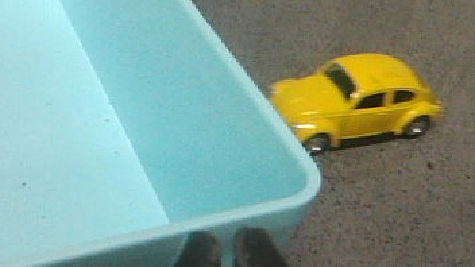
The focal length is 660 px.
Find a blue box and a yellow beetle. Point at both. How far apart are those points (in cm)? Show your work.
Blue box: at (23, 115), depth ≈ 33.6 cm
Yellow beetle: at (362, 95), depth ≈ 35.2 cm
Gap across the image ≈ 17.5 cm
Depth gap = 35.2 - 33.6 = 1.6 cm
Distance = √(gap across the image² + depth gap²) = √(17.5² + 1.6²) = 17.6 cm
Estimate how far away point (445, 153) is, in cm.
38.5
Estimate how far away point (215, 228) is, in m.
0.176
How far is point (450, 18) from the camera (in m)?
0.519
